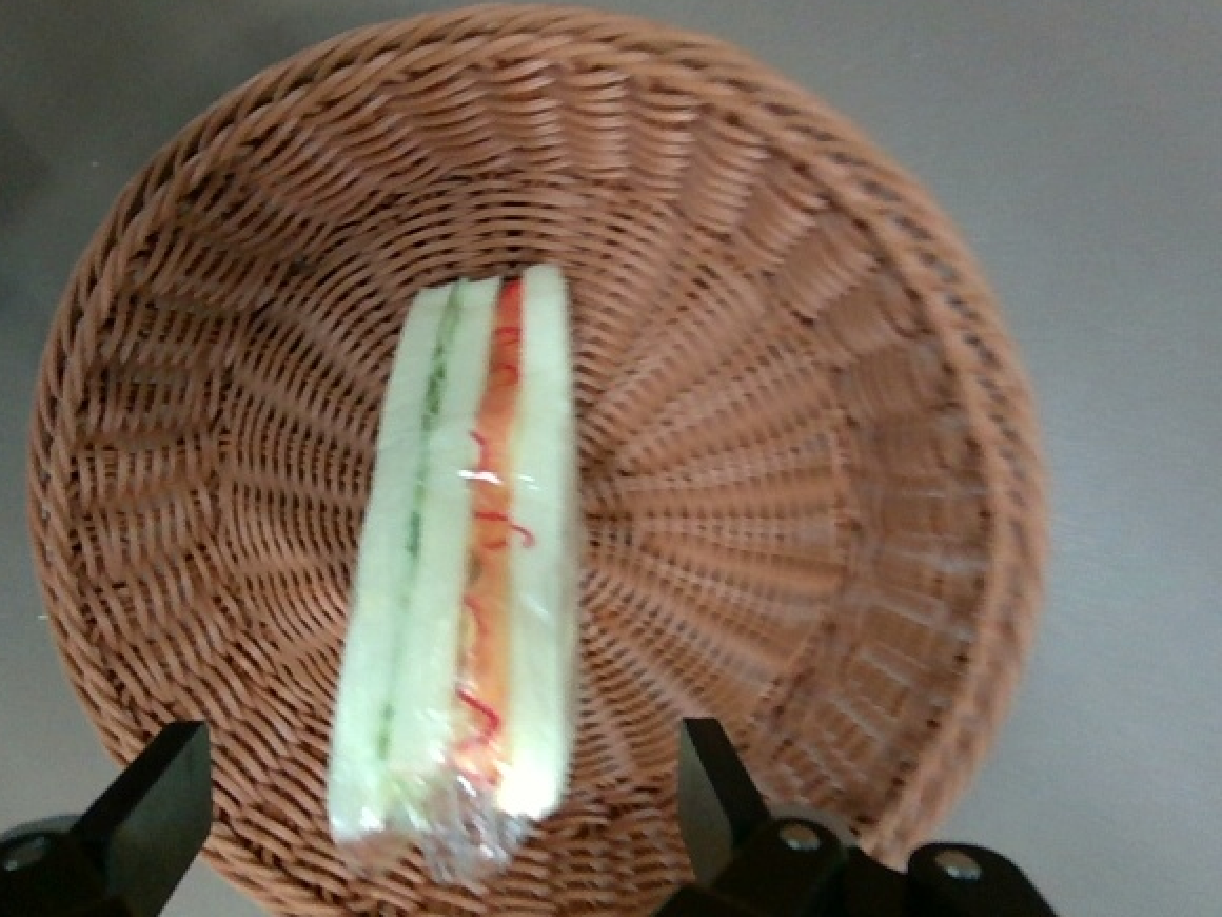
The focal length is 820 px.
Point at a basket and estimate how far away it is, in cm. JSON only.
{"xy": [801, 435], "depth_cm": 26.3}
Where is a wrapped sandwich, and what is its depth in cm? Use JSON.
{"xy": [468, 580], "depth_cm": 18.3}
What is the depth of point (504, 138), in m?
0.244
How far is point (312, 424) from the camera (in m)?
0.280
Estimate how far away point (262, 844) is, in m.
0.269
